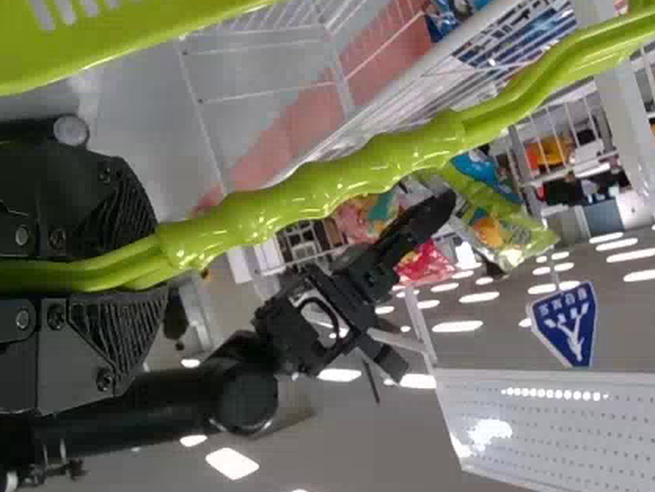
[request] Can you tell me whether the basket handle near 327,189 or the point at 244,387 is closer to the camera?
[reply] The basket handle near 327,189 is closer to the camera.
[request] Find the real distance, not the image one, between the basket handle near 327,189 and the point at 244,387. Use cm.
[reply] Best guess: 47.5 cm.
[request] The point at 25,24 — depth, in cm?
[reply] The point at 25,24 sits about 38.6 cm away.
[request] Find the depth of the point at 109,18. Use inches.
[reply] 15.6 in from the camera.
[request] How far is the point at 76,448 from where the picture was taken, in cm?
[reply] 58.6 cm, roughly.
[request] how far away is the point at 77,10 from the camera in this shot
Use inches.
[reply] It's roughly 15.6 in from the lens.
